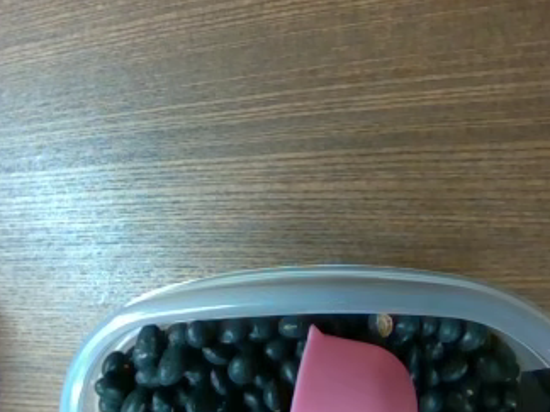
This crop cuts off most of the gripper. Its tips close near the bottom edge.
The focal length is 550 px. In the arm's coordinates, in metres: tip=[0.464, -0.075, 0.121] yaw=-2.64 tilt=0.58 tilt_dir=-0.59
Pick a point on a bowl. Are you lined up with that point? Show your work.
Bowl: at (328, 289)
Where the gripper would land: (340, 324)
Gap right in the image ≈ 0.000 m
Gap up in the image ≈ 0.014 m
Image right, in the arm's axes = (cos(yaw), sin(yaw)) = (cos(-2.64), sin(-2.64)) = (-0.877, -0.481)
Image up, in the arm's axes = (-sin(yaw), cos(yaw)) = (0.481, -0.877)
Move = gap right × image right + gap up × image up = 0.000 × (-0.877, -0.481) + 0.014 × (0.481, -0.877) = (0.007, -0.012) m
Target = tip + move = (0.464, -0.075) + (0.007, -0.012) = (0.471, -0.087) m
Length of the move = √(0.007² + (-0.012)²) = 0.014 m
Lined up (within 0.02 m)? 0.014 < 0.02, so yes
